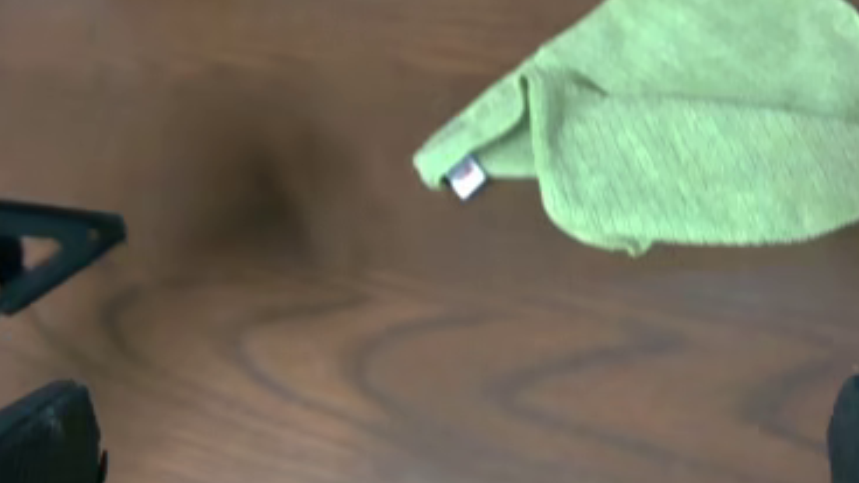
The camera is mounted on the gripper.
**Question:** How far forward along the tool axis does the green cloth at column 717, row 120 sit relative to the gripper's fingertips?
**Answer:** Estimated 0.352 m.

**Question:** Which way to the green cloth at column 717, row 120 from the tool tip, left or right?
**Answer:** From what I can see, right.

